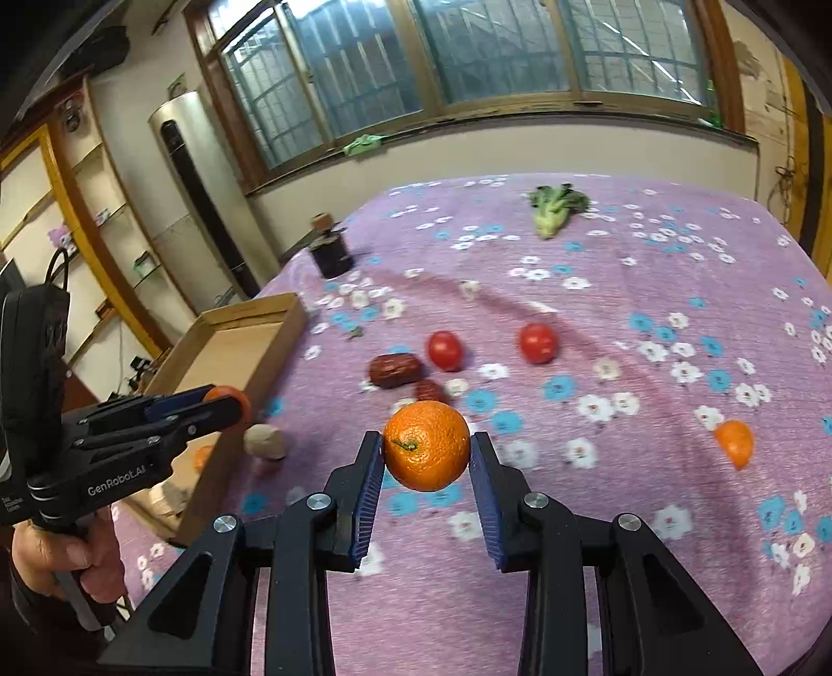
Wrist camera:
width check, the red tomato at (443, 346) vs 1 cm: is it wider yes
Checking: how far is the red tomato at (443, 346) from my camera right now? 24.1 cm
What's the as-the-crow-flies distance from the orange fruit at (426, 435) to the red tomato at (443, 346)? 13.5 cm
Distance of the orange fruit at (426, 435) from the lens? 11.3 cm
